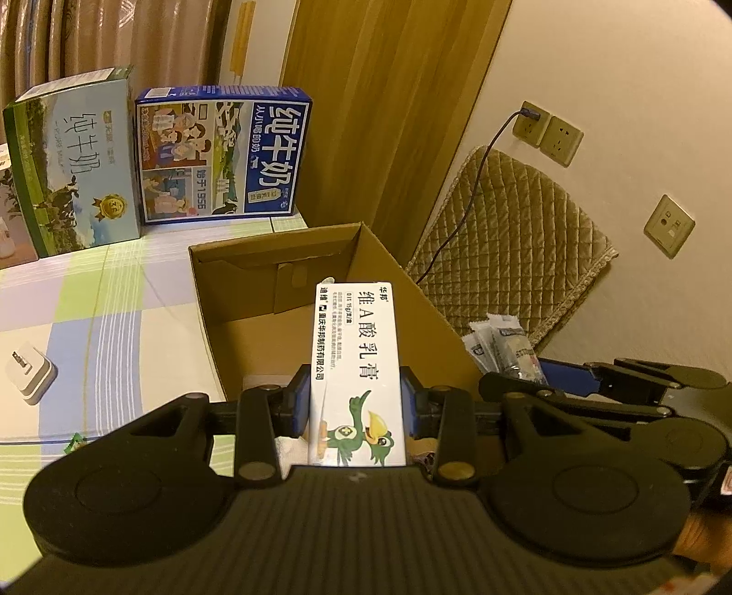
distance between the checked tablecloth at pixel (x=115, y=321) and the white ointment box at pixel (x=355, y=362)	0.389 m
distance from the quilted cushion at pixel (x=516, y=243) to the open cardboard box at pixel (x=279, y=293)	0.517 m
depth to the spot at pixel (x=275, y=282)	0.405 m
